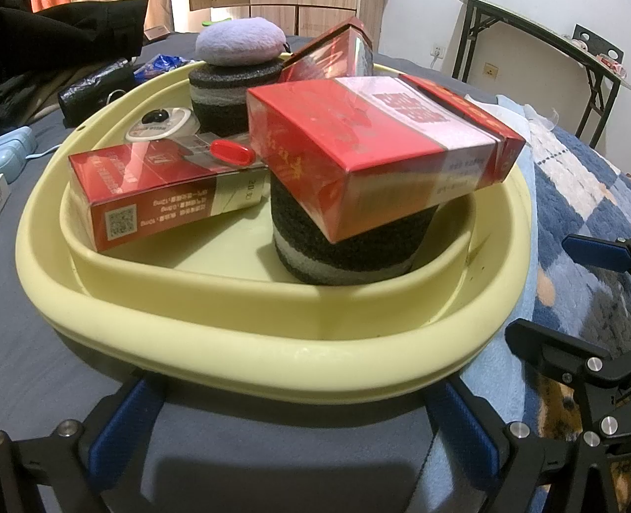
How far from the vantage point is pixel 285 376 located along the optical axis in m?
0.070

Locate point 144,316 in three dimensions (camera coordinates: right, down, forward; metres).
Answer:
(-0.048, 0.016, 0.074)

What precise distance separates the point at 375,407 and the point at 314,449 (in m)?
0.027

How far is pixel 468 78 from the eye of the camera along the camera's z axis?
149.9 cm

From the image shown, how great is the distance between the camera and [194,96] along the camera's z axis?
0.554ft

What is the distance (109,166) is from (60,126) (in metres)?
0.259

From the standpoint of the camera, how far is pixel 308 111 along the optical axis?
0.077 meters

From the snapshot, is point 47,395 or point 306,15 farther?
point 306,15

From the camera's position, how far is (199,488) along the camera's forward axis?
74mm

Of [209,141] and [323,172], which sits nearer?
[323,172]

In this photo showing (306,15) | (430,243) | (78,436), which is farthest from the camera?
(306,15)

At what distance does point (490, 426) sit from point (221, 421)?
0.088 metres

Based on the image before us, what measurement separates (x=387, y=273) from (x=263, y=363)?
0.207 ft

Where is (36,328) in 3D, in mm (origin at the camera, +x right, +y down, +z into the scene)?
(-140, 34, 102)

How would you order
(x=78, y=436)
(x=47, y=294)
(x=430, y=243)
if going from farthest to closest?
1. (x=430, y=243)
2. (x=47, y=294)
3. (x=78, y=436)

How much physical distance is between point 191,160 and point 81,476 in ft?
0.427

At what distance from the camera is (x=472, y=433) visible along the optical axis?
0.069 metres

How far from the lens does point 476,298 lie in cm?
9.0

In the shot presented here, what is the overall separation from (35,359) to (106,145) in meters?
0.145

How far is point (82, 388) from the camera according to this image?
0.090 meters

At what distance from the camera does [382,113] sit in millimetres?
84

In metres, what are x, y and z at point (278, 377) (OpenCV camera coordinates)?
(-0.009, 0.029, 0.070)

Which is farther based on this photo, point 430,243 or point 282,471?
point 430,243
